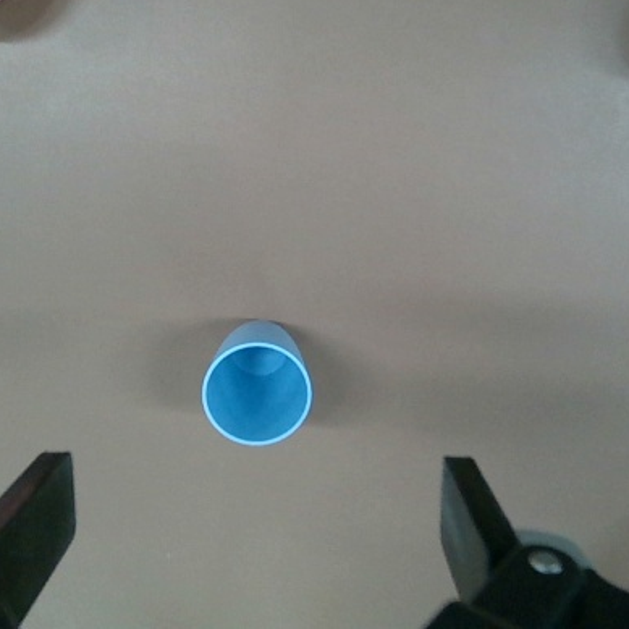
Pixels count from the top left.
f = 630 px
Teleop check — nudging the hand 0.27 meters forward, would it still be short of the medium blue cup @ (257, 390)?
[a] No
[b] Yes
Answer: [b]
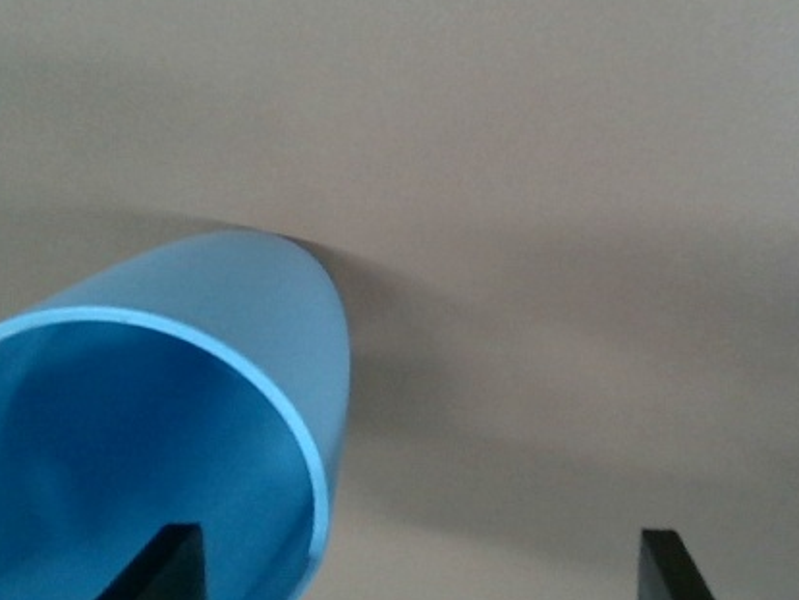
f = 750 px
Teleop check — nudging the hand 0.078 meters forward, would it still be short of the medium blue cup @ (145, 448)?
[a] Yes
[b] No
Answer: [b]
